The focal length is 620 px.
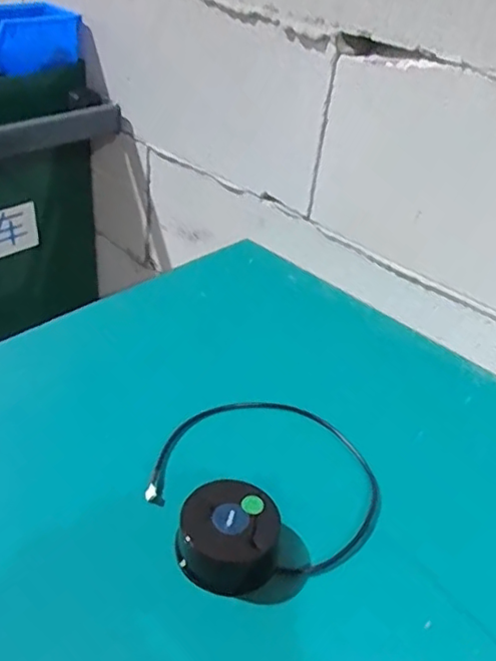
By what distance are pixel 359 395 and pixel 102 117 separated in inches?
21.48

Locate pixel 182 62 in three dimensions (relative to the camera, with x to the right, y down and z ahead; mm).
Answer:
(-80, -325, 764)

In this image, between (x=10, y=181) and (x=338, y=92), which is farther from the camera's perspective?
(x=10, y=181)

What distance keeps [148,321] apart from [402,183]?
30.0 cm

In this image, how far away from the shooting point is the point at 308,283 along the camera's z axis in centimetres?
74.0

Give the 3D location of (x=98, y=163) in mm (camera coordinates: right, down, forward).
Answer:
(-226, -251, 936)

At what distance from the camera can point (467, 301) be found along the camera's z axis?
631mm

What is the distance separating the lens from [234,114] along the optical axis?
0.74 meters

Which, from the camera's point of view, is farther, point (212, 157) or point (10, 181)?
point (10, 181)

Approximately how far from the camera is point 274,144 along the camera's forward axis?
71.6 cm

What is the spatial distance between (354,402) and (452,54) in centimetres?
32.9

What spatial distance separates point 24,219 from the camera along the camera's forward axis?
0.91 m

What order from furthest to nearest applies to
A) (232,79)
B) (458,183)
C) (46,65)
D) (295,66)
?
(46,65)
(232,79)
(295,66)
(458,183)

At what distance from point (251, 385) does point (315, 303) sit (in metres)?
0.12

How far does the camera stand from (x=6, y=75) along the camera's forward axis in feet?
2.57

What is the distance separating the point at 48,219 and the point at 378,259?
64.3 centimetres

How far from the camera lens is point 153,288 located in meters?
0.68

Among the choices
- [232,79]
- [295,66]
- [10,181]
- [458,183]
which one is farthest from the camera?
[10,181]

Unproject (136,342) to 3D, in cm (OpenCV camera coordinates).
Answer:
(-12.5, 1.4, 68.3)

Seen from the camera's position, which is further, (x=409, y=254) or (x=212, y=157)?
(x=212, y=157)

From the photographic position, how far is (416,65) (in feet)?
1.87

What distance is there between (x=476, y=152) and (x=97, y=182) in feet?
1.95

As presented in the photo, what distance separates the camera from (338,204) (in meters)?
0.69
